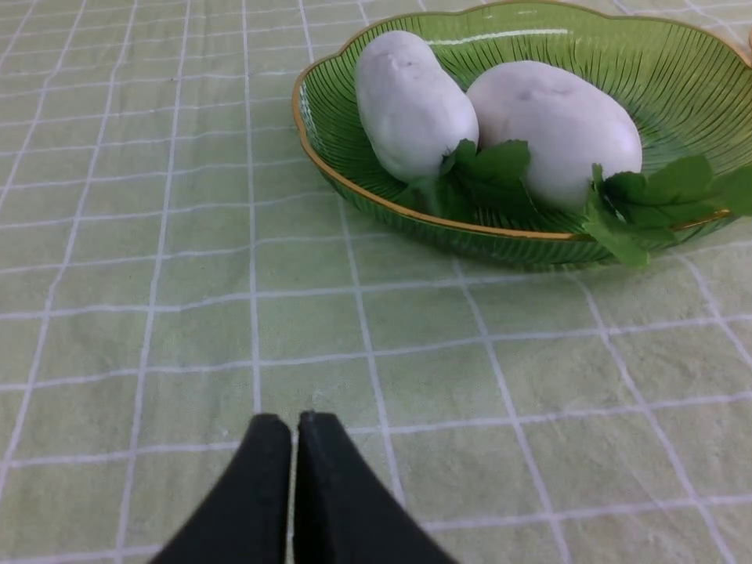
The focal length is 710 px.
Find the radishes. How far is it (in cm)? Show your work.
Location: (411, 101)
Opposite edges: (368, 138), (449, 76)
Size in pixels = √((449 − 368)² + (138 − 76)²) = 102 px
Physical size ≈ 4.9 cm
Distance = focal length × physical size / size in pixels = 710 × 4.9 / 102 = 34.1 cm
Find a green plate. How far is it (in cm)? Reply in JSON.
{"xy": [674, 71], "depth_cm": 40.1}
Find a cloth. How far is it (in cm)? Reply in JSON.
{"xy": [9, 312], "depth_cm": 32.7}
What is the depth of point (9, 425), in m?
0.278
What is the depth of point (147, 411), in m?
0.276
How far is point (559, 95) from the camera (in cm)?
32.2
